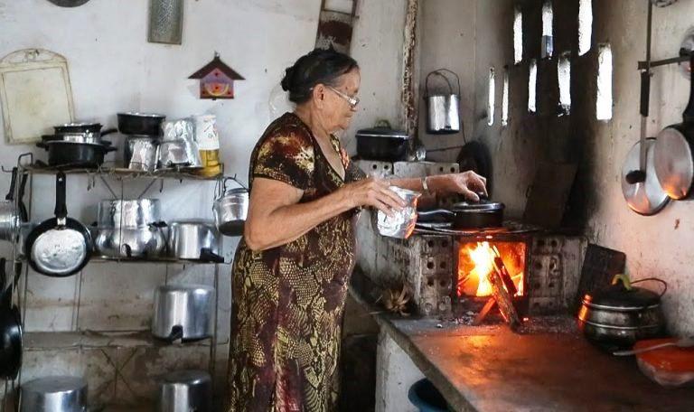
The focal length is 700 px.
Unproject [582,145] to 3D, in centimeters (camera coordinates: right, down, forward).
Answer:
(102, -26, 304)

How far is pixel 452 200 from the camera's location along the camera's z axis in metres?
3.76

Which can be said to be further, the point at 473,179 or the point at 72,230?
the point at 72,230

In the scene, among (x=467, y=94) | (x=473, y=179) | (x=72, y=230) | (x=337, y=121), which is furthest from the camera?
(x=467, y=94)

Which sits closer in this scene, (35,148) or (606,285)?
(606,285)

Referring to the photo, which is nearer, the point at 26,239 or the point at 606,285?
the point at 606,285

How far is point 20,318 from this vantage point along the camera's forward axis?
372cm

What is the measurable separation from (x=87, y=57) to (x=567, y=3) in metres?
2.59

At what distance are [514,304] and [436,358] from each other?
0.73m

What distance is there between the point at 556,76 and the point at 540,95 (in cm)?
18

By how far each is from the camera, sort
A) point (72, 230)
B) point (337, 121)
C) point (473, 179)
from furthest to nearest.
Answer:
point (72, 230) → point (473, 179) → point (337, 121)

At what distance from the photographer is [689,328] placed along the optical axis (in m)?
2.28

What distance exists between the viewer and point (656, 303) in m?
2.34

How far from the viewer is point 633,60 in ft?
8.69

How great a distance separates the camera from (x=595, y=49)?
2.89m

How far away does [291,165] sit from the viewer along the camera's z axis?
7.11ft

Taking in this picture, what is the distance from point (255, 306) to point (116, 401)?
2235 mm

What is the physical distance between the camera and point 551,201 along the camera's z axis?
10.2ft

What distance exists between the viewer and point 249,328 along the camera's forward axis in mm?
2307

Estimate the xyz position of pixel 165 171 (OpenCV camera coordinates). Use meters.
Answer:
(-0.95, -0.18, 3.71)

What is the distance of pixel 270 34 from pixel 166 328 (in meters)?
1.77

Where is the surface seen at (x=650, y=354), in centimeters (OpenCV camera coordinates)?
(89, 44, 207)

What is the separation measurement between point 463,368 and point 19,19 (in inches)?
125
